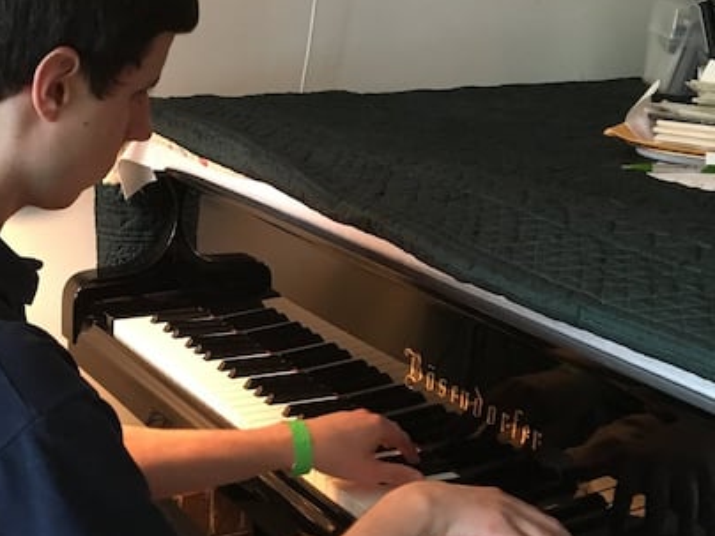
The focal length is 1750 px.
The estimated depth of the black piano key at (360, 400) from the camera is 199.7 centimeters.
